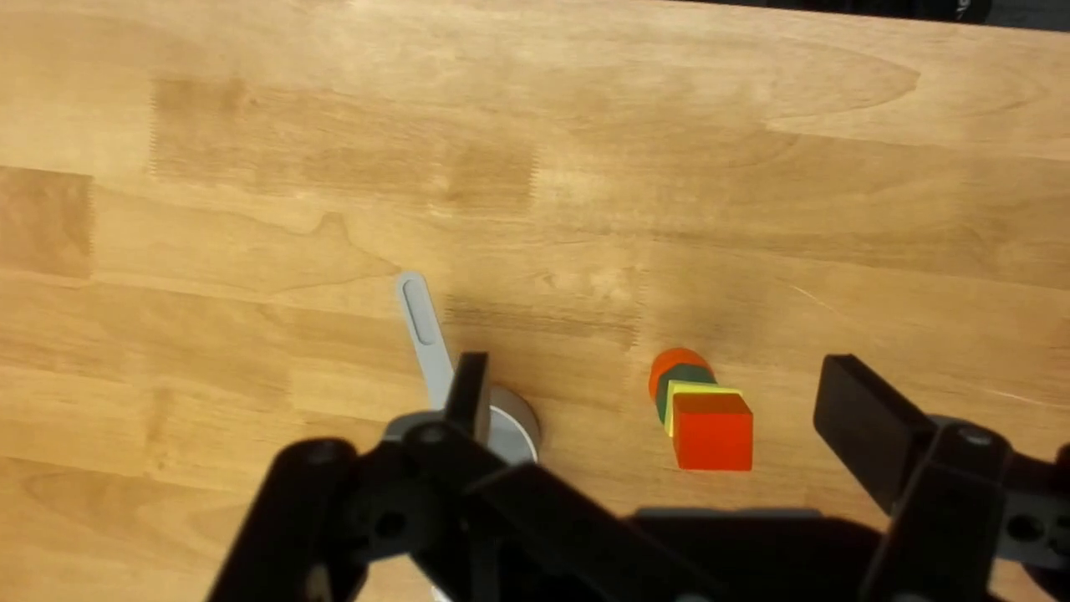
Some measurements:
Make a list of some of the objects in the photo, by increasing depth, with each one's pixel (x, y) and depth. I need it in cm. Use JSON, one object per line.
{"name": "orange block", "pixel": [713, 431], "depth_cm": 27.8}
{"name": "green block", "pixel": [691, 373], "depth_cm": 35.3}
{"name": "orange block", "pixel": [668, 359], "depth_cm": 39.0}

